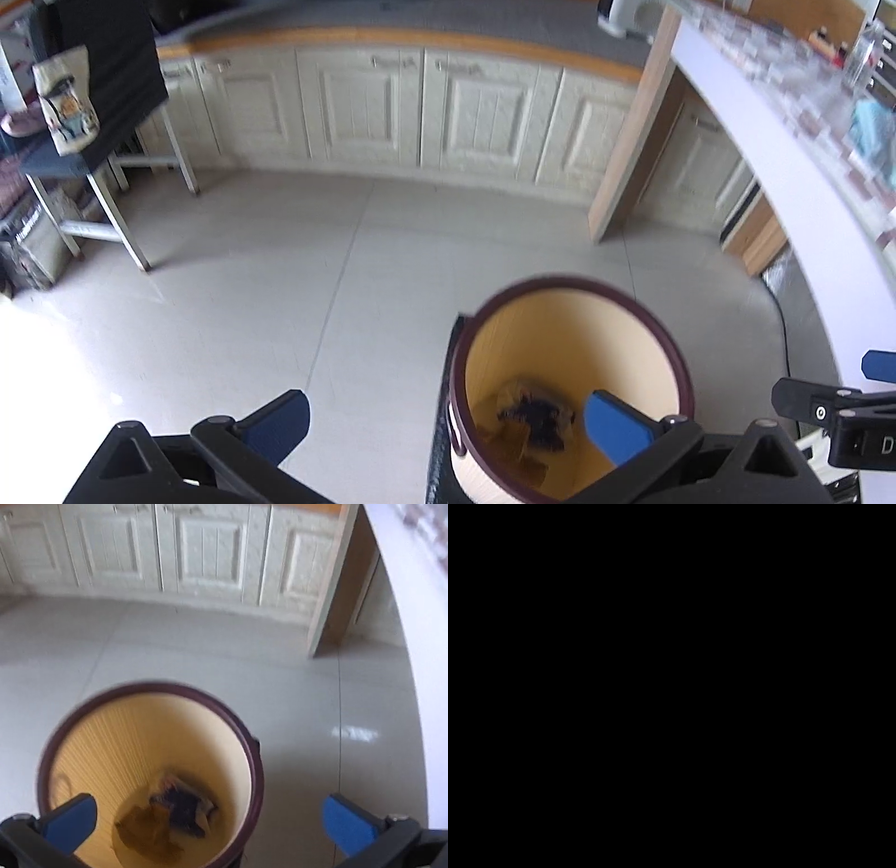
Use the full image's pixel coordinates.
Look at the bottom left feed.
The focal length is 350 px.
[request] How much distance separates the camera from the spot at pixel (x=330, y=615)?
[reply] Somewhere near 107.1 centimetres.
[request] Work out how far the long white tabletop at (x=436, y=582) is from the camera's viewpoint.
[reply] 21.8 centimetres.
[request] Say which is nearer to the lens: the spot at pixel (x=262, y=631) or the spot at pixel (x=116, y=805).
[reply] Should be the spot at pixel (x=116, y=805).
